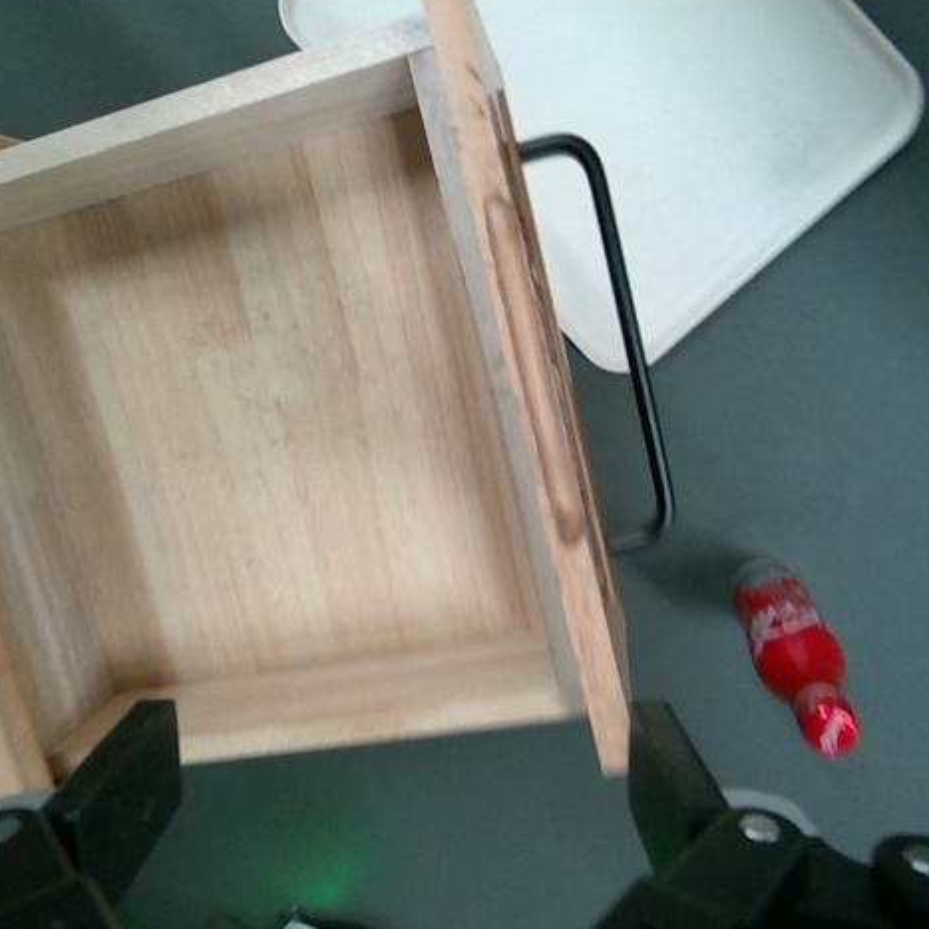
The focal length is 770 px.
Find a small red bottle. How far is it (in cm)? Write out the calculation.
Position in the image: (792, 649)
Edges: (762, 680), (835, 634)
Span in the image = sqrt((835 - 762)**2 + (680 - 634)**2) = 86 px
True span ~ 5.2 cm
Depth = focal length * true span / span in the image = 770 * 5.2 / 86 = 46.6 cm
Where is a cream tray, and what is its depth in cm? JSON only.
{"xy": [693, 154], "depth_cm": 52.0}
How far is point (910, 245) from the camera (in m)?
0.505
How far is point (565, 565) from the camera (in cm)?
28.2
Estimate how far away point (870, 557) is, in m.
0.552
